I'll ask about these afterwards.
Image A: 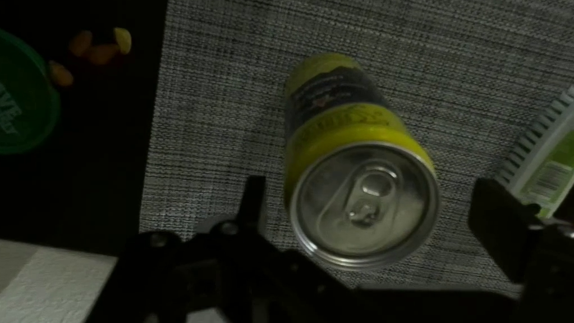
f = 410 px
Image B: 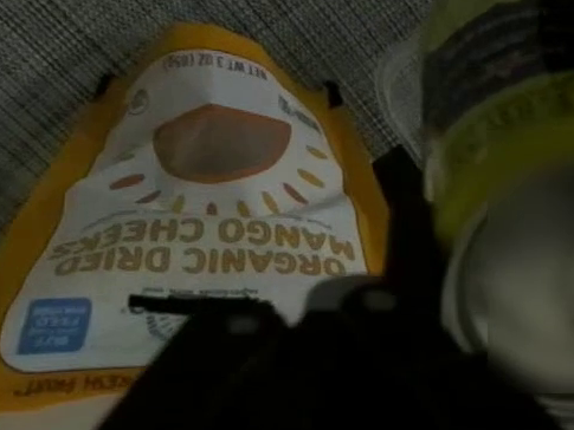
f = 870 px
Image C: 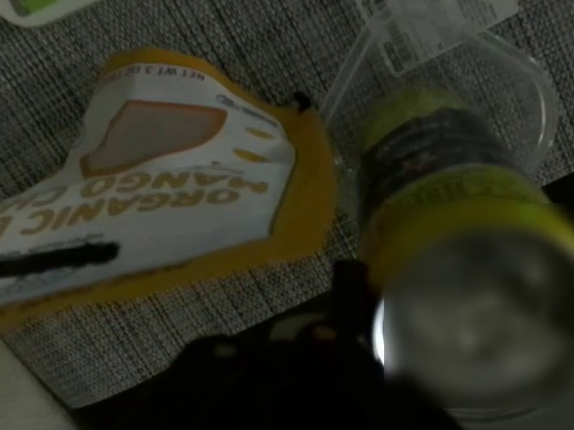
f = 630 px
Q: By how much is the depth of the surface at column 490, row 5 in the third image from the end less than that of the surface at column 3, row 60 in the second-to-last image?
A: 15 cm
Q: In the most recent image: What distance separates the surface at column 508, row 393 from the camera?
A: roughly 14 cm
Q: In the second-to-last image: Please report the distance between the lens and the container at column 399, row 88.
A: roughly 41 cm
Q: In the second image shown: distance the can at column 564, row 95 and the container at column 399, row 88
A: roughly 27 cm
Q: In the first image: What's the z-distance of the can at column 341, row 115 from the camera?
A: roughly 16 cm
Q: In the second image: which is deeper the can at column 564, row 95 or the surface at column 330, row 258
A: the surface at column 330, row 258
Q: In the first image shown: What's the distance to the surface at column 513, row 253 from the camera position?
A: roughly 13 cm
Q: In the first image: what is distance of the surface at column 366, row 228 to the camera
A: roughly 16 cm
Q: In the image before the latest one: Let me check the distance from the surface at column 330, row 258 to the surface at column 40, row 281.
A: roughly 9 cm
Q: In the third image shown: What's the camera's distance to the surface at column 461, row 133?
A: roughly 18 cm
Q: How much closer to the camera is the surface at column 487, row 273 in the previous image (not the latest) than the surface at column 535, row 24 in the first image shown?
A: 11 cm
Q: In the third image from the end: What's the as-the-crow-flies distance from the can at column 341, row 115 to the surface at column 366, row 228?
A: roughly 4 cm
